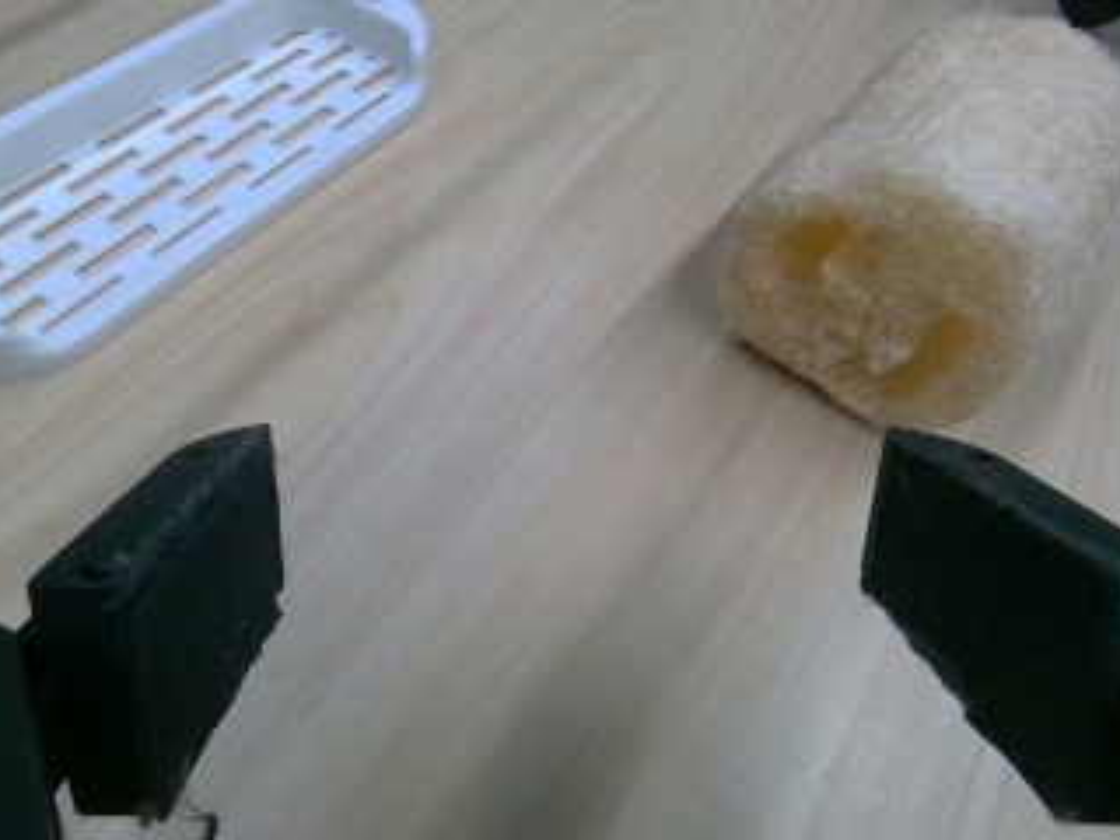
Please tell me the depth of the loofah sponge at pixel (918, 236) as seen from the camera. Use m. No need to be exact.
0.13 meters
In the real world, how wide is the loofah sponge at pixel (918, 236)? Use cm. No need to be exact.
6 centimeters
